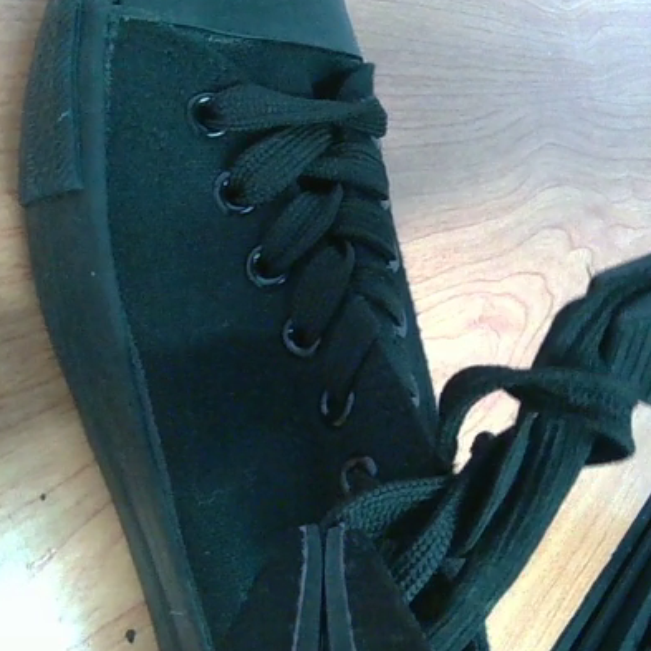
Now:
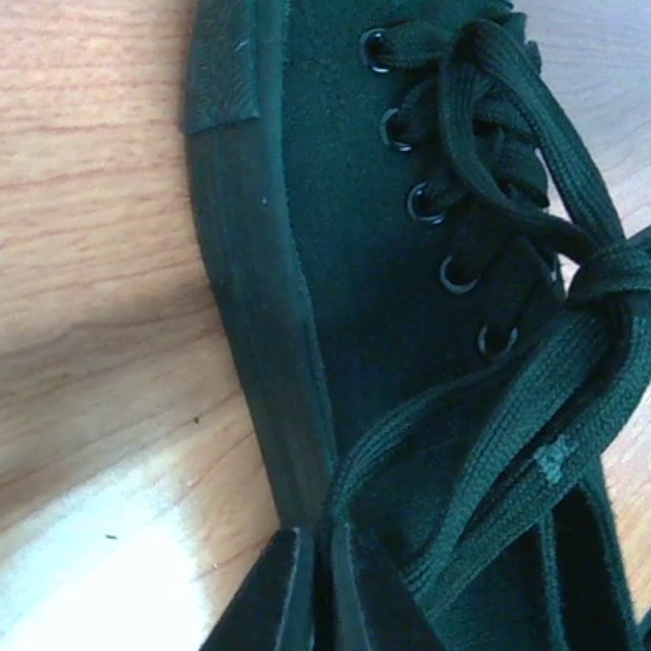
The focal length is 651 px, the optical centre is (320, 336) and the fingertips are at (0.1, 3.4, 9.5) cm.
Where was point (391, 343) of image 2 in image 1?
[230, 414]
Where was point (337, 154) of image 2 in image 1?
[167, 222]
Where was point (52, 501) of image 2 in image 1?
out of view
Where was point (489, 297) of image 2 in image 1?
[328, 360]
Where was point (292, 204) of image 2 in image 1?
[121, 276]
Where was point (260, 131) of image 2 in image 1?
[86, 203]
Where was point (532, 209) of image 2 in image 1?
[373, 265]
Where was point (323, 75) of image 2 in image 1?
[149, 143]
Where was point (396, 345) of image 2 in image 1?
[236, 415]
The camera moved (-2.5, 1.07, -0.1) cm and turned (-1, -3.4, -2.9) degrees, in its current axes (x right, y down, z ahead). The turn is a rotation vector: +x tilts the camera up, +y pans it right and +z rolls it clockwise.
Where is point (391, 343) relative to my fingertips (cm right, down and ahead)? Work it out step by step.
In image 1: (230, 414)
Lens distortion: small
Without the rotation = (230, 414) rotated by (1, 3.4, 2.9) degrees = (266, 398)
Disparity in x = 266 - 391 = -125 px
Pixels from centre = 266 - 320 = -54 px
Depth = (focal length * move right - pixels from centre * move ahead) / disparity = (651 * (-2.5) - (-54) * (-0.1)) / (-125) = (-1627.5 - 5.4) / (-125) = -1632.9 / (-125) = 13.1 cm
Right of the camera = (x - centre x) * depth / focal length = (391 - 320) * 13.1 / 651 = 1.4 cm
Down from the camera = (y - centre y) * depth / focal length = (343 - 336) * 13.1 / 651 = 0.1 cm
Offset = (right, down, depth) - fingertips = (1.4, 0.1, 13.1) - (0.1, 3.4, 9.5) = (1.3, -3.3, 3.6) cm
Would closing now pinch that exact spot? no
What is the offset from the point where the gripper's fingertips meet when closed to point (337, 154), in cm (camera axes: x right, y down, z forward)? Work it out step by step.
In image 1: (167, 222)
Lens distortion: small
Without the rotation = (167, 222) rotated by (1, 3.4, 2.9) degrees = (213, 205)
Disparity in x = 213 - 337 = -124 px
Pixels from centre = 213 - 320 = -107 px
Depth = (focal length * move right - pixels from centre * move ahead) / disparity = (651 * (-2.5) - (-107) * (-0.1)) / (-124) = (-1627.5 - 10.7) / (-124) = -1638.2 / (-124) = 13.2 cm
Right of the camera = (x - centre x) * depth / focal length = (337 - 320) * 13.2 / 651 = 0.3 cm
Down from the camera = (y - centre y) * depth / focal length = (154 - 336) * 13.2 / 651 = -3.7 cm
Offset = (right, down, depth) - fingertips = (0.3, -3.7, 13.2) - (0.1, 3.4, 9.5) = (0.2, -7.1, 3.7) cm
Would closing now pinch that exact spot? no
